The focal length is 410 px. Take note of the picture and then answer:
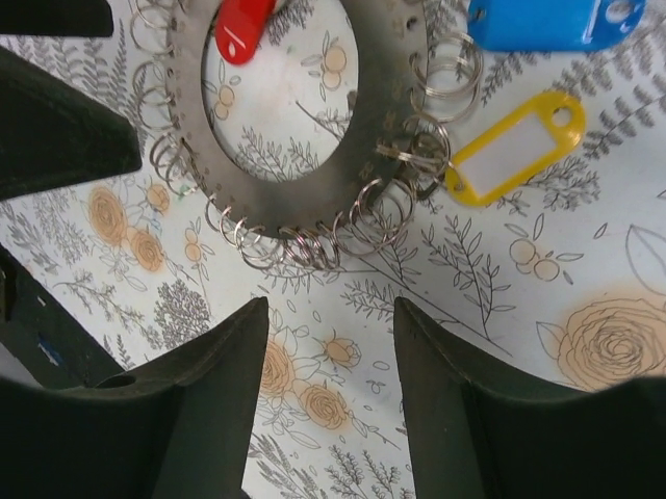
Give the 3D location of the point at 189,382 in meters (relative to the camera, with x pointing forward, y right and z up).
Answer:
(0.073, -0.026, -0.023)

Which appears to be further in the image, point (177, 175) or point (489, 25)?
point (177, 175)

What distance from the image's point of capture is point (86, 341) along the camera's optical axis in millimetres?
333

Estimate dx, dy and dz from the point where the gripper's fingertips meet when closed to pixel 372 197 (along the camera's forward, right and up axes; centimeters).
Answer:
(1.5, 1.7, 4.2)

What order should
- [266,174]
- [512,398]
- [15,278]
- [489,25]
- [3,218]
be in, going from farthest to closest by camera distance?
[15,278] > [3,218] > [266,174] > [489,25] > [512,398]

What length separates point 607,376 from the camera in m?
0.148

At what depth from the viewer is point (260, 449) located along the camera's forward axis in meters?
0.258

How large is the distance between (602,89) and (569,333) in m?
0.084

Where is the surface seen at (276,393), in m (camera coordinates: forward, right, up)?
(0.237, -0.033, -0.081)

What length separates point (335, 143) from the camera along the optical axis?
176mm

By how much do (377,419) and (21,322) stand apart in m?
0.370

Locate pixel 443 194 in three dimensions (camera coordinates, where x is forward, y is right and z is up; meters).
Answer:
(0.159, 0.043, 0.023)

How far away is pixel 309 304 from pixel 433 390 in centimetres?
12.3

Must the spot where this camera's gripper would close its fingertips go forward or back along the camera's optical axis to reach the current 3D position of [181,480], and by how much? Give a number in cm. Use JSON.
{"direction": "back", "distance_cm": 8.0}

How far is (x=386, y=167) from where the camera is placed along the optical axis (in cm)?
15.8

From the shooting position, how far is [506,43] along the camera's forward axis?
0.130 m

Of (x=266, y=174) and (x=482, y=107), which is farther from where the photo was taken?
(x=266, y=174)

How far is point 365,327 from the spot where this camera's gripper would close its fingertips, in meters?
0.050

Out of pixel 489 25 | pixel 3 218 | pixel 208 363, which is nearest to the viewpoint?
pixel 208 363

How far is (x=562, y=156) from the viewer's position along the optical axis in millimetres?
134

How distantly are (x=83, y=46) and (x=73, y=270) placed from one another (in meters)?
0.164

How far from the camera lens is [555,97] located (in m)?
0.131

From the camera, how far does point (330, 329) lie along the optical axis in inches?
8.04

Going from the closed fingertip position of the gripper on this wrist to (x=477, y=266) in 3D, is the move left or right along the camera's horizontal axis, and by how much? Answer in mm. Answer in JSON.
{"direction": "right", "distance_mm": 58}

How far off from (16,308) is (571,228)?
460 millimetres

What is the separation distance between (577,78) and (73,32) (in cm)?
17.9
